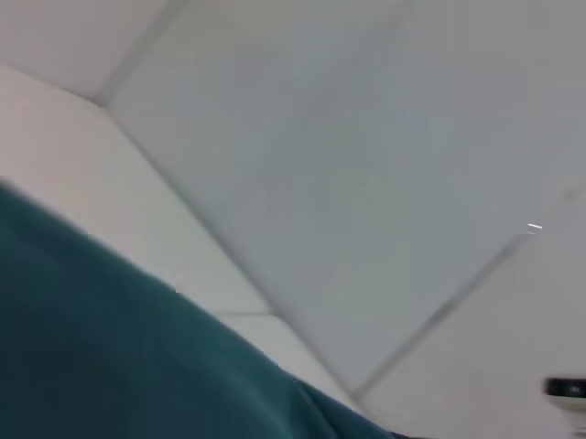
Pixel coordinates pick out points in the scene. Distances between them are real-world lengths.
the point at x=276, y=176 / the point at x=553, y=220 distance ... 44.2cm
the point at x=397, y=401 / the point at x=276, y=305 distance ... 24.0cm
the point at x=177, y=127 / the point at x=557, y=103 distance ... 65.9cm
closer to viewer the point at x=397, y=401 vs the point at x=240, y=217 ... the point at x=397, y=401
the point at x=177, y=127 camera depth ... 108.3cm
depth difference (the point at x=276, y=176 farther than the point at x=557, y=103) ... 17.2cm
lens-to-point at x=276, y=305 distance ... 92.3cm
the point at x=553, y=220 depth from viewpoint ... 78.3cm
